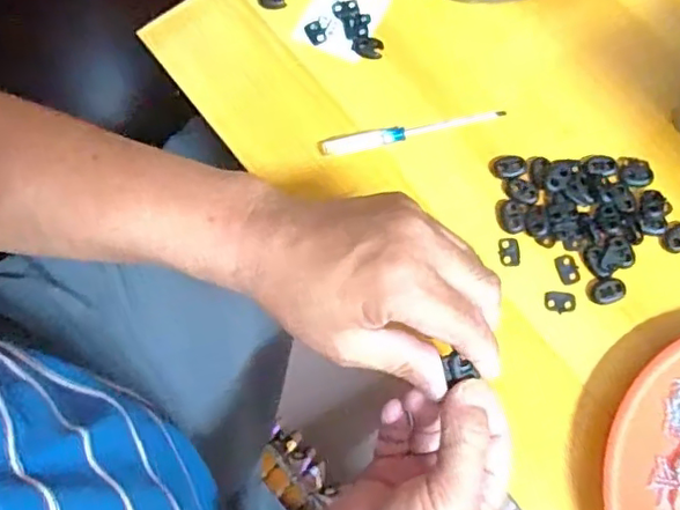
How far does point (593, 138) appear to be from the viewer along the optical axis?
0.44m

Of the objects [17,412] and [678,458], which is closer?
[17,412]

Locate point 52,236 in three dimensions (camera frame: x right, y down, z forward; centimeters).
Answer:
(-13.8, -0.9, 34.1)

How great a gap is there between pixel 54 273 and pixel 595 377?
1.208 feet

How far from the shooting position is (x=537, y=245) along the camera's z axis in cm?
41.8

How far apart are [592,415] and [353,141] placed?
226mm

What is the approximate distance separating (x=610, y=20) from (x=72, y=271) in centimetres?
41.5

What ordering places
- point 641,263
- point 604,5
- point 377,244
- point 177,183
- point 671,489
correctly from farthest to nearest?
point 604,5 > point 641,263 > point 671,489 > point 177,183 > point 377,244

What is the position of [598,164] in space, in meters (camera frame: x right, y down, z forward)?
(0.168, -0.059, 0.428)

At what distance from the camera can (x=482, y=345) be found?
317mm

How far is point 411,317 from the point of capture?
30.1 centimetres

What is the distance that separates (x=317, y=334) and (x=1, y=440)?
0.441ft

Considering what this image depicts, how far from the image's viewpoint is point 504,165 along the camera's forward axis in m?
0.43

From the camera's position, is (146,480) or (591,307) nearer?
(146,480)

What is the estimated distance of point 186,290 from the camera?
514 millimetres

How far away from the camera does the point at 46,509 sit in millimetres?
285

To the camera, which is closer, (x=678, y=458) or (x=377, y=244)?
(x=377, y=244)

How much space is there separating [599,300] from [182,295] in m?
0.29

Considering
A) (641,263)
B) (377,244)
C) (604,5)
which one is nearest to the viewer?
(377,244)

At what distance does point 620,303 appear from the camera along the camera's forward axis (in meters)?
0.40

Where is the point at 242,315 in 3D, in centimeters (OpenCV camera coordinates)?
(-7.3, 4.6, 52.4)

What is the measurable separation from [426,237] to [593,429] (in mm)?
176

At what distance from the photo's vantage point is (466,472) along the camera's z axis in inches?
12.13
